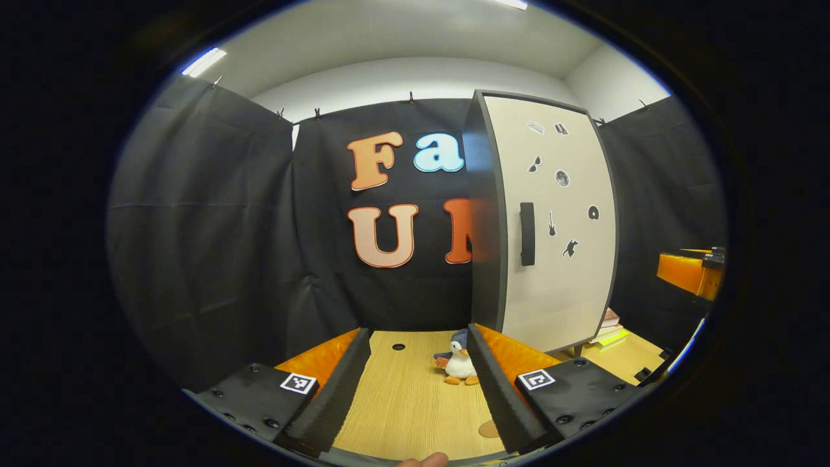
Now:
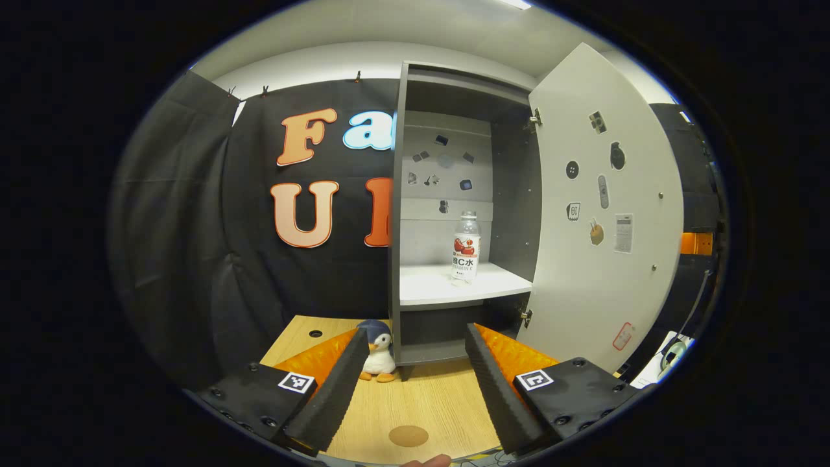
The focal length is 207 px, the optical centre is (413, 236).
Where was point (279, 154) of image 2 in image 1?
[353, 178]
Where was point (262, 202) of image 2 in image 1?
[338, 226]
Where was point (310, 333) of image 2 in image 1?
[393, 347]
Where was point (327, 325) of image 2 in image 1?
[409, 339]
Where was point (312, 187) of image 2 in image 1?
[392, 210]
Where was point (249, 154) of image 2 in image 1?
[319, 179]
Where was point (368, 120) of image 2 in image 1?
[434, 143]
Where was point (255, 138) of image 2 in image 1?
[321, 162]
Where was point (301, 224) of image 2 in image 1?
[383, 246]
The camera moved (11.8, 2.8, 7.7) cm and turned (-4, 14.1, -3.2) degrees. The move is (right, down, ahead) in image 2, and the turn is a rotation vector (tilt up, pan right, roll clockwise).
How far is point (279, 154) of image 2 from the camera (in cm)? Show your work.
In image 1: (353, 178)
Lens distortion: too large to triangulate
Estimated depth ≈ 73.2 cm
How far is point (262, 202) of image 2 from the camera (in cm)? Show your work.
In image 1: (338, 226)
Lens distortion: too large to triangulate
Estimated depth ≈ 75.3 cm
